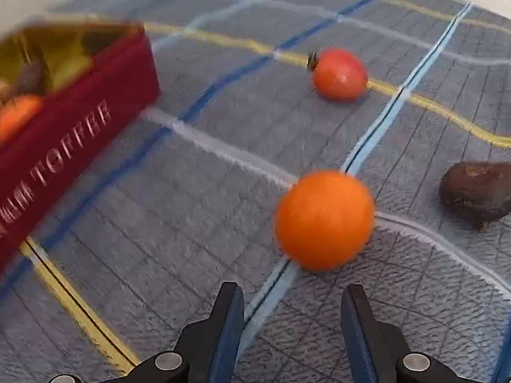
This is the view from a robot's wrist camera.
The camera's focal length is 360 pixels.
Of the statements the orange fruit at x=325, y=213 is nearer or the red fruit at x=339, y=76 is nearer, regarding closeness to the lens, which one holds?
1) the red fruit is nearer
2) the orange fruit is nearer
2
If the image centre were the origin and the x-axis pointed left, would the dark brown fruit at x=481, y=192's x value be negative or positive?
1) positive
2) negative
2
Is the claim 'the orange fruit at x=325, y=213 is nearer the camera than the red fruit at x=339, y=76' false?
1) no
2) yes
1
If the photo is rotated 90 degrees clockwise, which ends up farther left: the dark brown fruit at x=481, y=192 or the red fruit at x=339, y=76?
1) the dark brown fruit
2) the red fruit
1
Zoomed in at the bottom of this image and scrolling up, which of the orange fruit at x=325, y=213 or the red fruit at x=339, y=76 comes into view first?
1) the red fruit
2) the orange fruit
2
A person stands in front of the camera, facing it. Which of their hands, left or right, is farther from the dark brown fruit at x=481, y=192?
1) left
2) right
2
